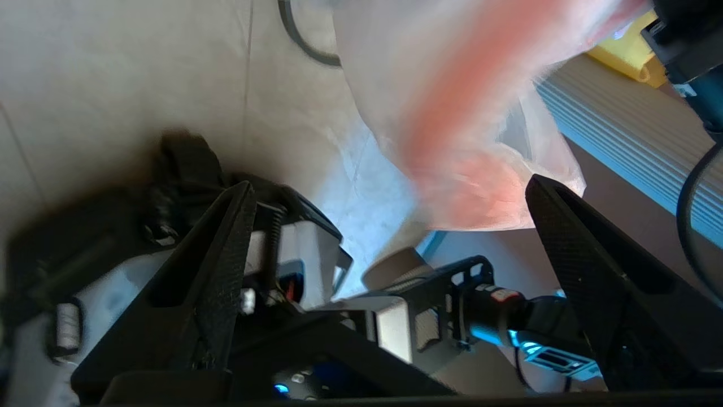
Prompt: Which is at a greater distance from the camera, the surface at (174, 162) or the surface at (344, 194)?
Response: surface at (344, 194)

